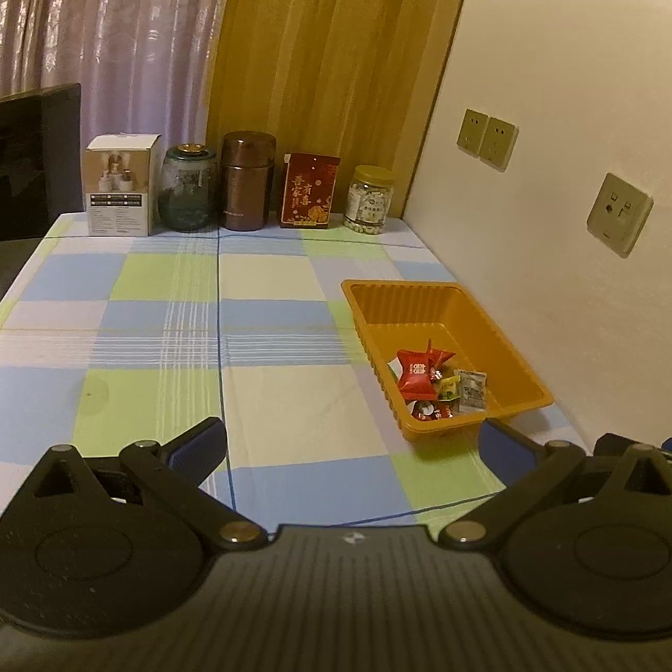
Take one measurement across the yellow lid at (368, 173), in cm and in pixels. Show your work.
Actual span ≈ 9.0 cm
Edge pixels: (354, 169), (394, 181)
Apparent span = sqrt((394 - 354)^2 + (181 - 169)^2) = 42 px
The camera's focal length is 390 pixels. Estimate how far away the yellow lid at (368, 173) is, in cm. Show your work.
Distance = focal length * actual span / apparent span = 390 * 9.0 / 42 = 83.6 cm
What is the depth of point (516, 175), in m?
0.594
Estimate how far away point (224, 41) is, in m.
0.584
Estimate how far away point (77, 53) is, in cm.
96.5
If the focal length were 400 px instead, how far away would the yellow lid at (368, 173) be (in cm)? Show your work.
Distance = focal length * actual span / apparent span = 400 * 9.0 / 42 = 85.7 cm
